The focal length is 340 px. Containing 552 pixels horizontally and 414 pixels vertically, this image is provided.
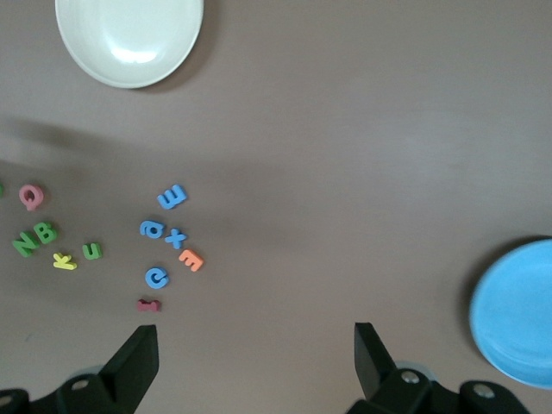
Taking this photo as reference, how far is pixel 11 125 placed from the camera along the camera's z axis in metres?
0.493

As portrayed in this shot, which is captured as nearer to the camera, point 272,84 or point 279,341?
point 272,84

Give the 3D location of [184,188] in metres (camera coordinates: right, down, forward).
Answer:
(-0.134, -0.028, 0.476)

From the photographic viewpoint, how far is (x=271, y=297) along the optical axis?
1.586 ft

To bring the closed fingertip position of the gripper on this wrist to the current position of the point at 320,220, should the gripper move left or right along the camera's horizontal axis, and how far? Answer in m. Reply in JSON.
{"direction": "right", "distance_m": 0.069}

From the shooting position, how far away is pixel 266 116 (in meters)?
0.447

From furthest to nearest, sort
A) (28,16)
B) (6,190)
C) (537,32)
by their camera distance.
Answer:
1. (6,190)
2. (28,16)
3. (537,32)

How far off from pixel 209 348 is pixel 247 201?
0.237 meters

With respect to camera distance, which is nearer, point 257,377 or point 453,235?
point 453,235

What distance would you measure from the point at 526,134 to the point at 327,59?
26.6cm

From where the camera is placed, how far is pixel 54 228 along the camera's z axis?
51.0 cm

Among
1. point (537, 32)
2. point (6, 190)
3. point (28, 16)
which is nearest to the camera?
point (537, 32)

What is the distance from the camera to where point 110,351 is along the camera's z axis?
20.89 inches

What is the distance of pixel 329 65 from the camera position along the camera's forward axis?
1.403 feet

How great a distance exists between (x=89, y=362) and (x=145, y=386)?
1.672 ft

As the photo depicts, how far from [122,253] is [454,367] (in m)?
0.509

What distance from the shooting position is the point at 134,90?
0.463m

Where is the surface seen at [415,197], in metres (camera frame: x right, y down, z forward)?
(0.181, -0.014, 0.439)

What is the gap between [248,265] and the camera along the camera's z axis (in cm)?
48.1

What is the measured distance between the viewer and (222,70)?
1.459ft

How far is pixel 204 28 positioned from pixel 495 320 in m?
0.550

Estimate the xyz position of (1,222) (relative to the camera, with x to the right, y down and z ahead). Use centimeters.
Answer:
(-43.5, 2.3, 52.0)

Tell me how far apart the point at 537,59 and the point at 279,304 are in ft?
1.483

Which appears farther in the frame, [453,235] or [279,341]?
[279,341]

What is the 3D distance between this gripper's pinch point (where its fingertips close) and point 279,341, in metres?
0.356

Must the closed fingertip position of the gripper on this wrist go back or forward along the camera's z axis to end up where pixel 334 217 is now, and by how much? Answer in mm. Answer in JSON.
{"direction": "forward", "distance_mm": 292}

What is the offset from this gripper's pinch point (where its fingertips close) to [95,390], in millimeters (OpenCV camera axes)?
(-45, -5, -64)
